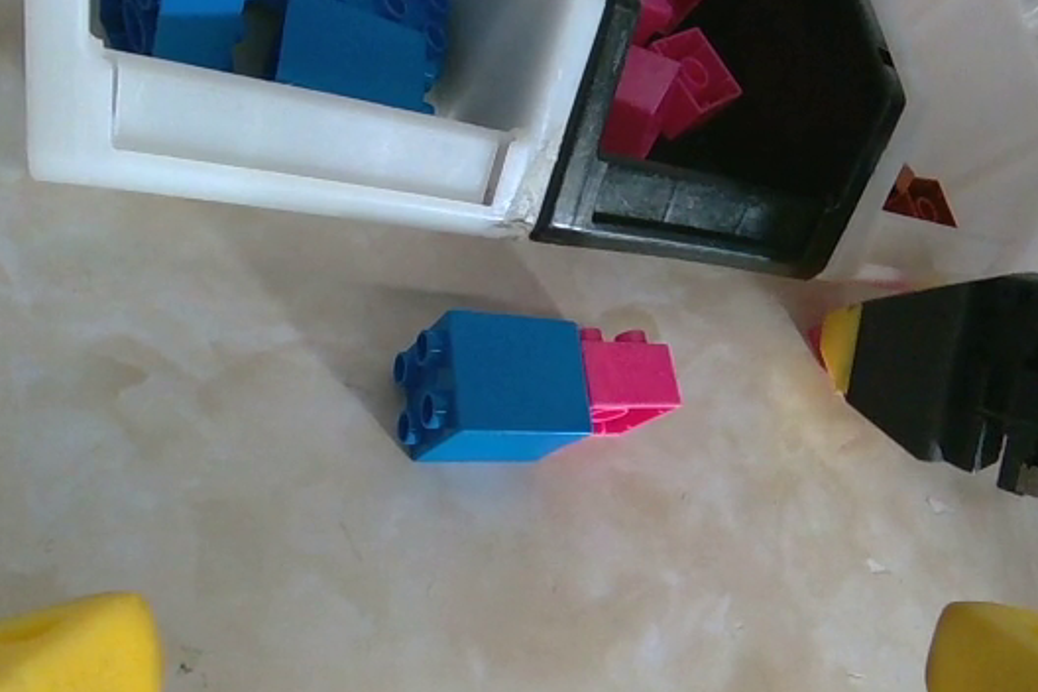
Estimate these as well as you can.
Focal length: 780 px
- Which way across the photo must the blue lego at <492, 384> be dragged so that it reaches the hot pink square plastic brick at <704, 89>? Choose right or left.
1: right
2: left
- 1
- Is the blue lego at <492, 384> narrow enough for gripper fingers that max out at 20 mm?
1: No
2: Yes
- 1
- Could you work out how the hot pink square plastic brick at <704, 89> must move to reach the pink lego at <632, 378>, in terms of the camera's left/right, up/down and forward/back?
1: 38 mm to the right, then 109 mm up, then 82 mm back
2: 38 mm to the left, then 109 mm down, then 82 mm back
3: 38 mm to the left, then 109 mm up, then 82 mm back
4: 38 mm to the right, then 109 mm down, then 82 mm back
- 2
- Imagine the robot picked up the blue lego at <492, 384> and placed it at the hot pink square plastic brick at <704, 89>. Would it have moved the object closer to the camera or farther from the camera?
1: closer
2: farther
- 2
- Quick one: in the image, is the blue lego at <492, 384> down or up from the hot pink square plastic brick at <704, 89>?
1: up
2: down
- 2
